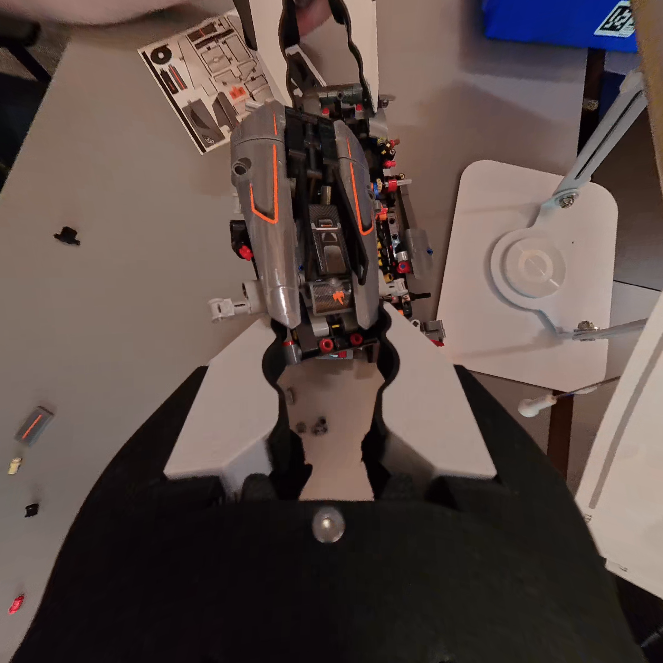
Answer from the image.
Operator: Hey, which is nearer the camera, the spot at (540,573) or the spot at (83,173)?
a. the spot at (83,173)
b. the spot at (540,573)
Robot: b
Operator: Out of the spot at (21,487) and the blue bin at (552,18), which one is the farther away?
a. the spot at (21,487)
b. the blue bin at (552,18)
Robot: b
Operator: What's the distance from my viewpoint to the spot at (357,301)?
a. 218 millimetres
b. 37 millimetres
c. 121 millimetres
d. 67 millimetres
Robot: c
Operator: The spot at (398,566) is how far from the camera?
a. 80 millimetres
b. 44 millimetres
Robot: b
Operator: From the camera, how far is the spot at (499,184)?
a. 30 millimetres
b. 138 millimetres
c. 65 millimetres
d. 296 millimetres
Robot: d
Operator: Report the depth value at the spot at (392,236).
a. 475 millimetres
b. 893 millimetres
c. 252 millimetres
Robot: c
